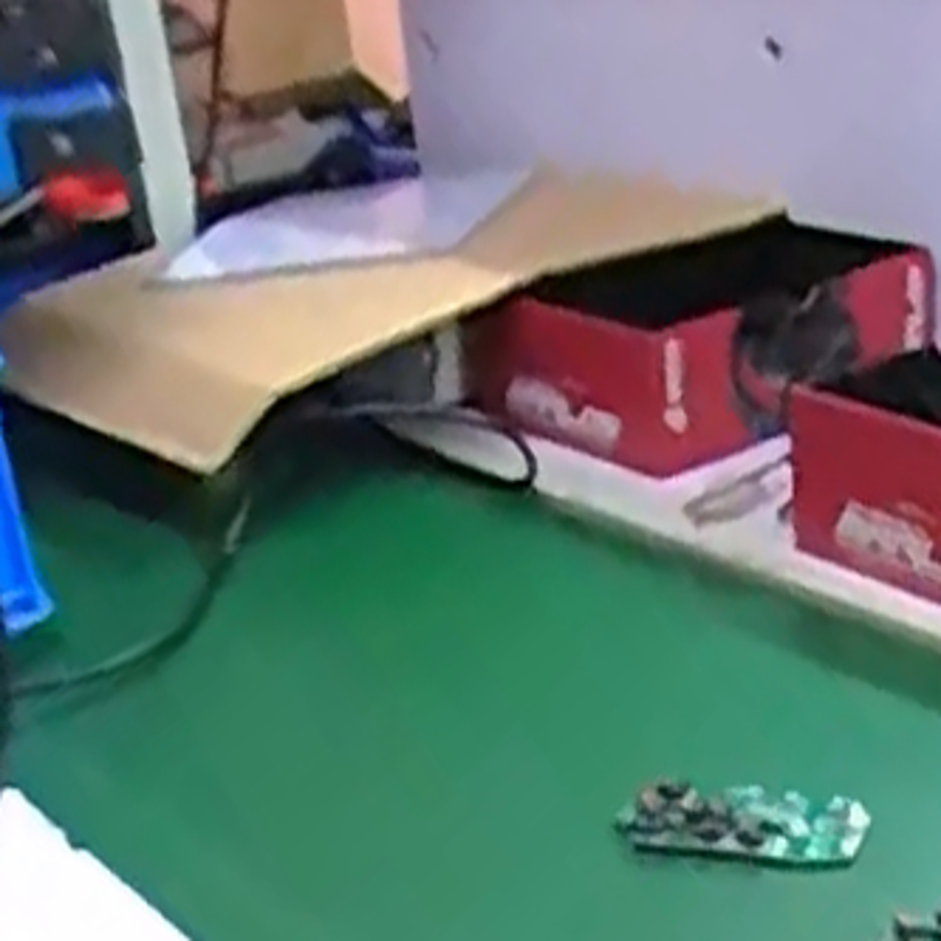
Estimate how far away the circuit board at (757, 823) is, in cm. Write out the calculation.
Edges: (618, 810), (866, 837)
True size ≈ 9.8 cm
Apparent size = √((866 - 618)² + (837 - 810)²) = 249 px
Focal length ≈ 1900 px
Distance = focal length · true size / apparent size = 1900 · 9.8 / 249 = 74.8 cm
